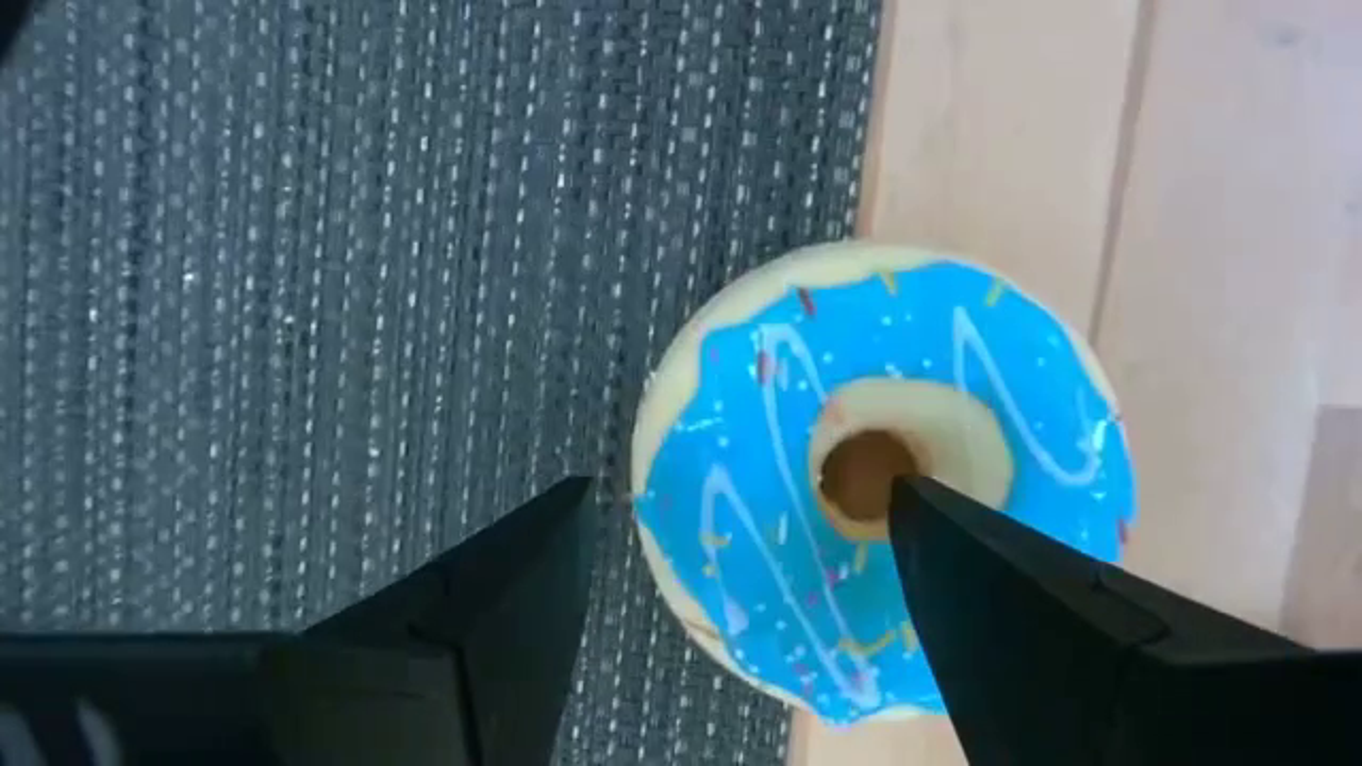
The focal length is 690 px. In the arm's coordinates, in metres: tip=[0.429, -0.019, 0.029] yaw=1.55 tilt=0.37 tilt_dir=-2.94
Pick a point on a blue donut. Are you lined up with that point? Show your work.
Blue donut: pixel (792, 586)
Where the gripper would land: (750, 511)
Error right in the image ≈ 0.007 m
Error up in the image ≈ -0.012 m
Image right, in the arm's axes = (cos(yaw), sin(yaw)) = (cos(1.55), sin(1.55)) = (0.021, 1.000)
Image up, in the arm's axes = (-sin(yaw), cos(yaw)) = (-1.000, 0.021)
Move = error right · image right + error up · image up = 0.007 · (0.021, 1.000) + (-0.012) · (-1.000, 0.021) = (0.012, 0.007) m
Goal = tip + move = (0.429, -0.019) + (0.012, 0.007) = (0.441, -0.012) m
Distance to move = √(0.012² + 0.007²) = 0.014 m
Lined up (within 0.02 m)? 0.014 < 0.02, so yes
